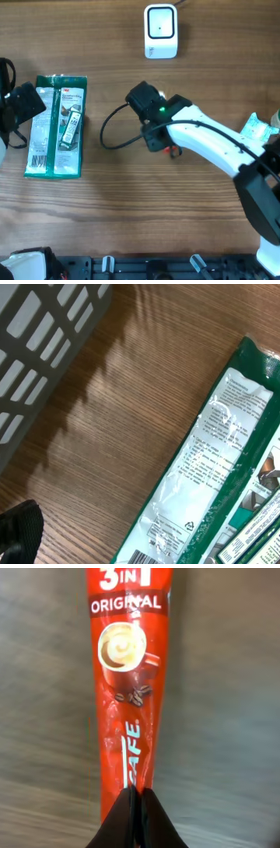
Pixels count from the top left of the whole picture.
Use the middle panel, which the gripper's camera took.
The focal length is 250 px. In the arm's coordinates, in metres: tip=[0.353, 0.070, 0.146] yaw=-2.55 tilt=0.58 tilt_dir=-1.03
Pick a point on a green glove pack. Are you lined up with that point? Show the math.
Green glove pack: pixel (252, 478)
Spot straight below the gripper: (168, 479)
Error right in the picture: about 0.078 m
Error up in the picture: about 0.002 m
Picture right, in the arm's axes = (cos(yaw), sin(yaw)) = (cos(-2.55), sin(-2.55)) = (-0.830, -0.558)
Picture up, in the arm's axes = (-sin(yaw), cos(yaw)) = (0.558, -0.830)
Move = error right * picture right + error up * picture up = 0.078 * (-0.830, -0.558) + 0.002 * (0.558, -0.830) = (-0.064, -0.045) m
Target = tip + move = (0.353, 0.070) + (-0.064, -0.045) = (0.289, 0.025) m
Distance to move = sqrt((-0.064)^2 + (-0.045)^2) = 0.078 m
Lined up (within 0.02 m)? 0.078 >= 0.02, so no
